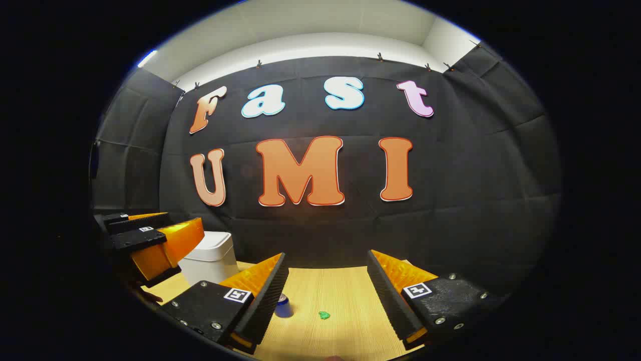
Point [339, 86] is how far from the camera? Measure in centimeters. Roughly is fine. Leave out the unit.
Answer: 64
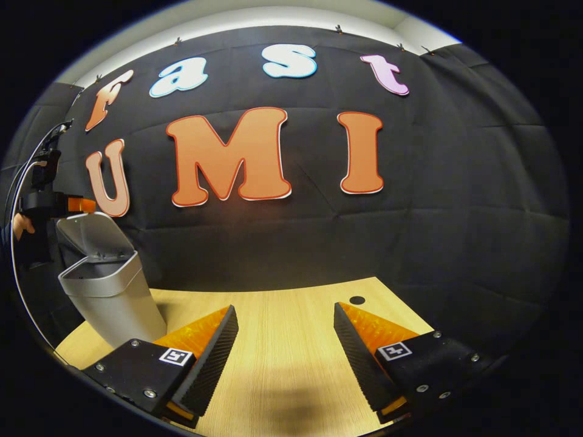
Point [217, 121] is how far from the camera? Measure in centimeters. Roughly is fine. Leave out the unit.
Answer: 47
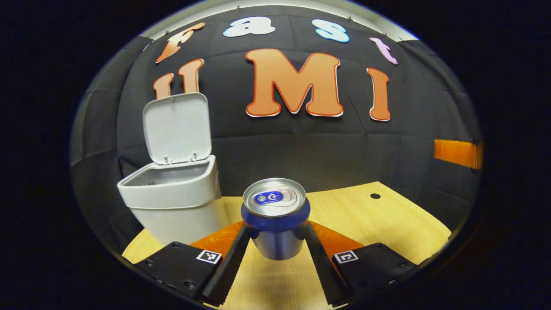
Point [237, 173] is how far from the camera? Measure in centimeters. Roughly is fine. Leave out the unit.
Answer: 57
